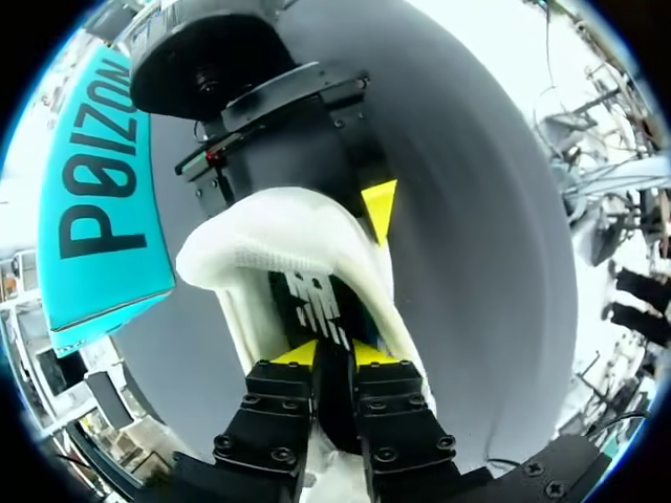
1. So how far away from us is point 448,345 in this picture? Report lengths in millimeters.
158
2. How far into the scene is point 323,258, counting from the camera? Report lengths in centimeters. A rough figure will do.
7
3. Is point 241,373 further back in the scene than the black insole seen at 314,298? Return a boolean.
true
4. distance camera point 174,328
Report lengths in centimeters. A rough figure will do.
20
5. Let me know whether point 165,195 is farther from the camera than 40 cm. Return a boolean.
false
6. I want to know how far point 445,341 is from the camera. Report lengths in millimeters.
158
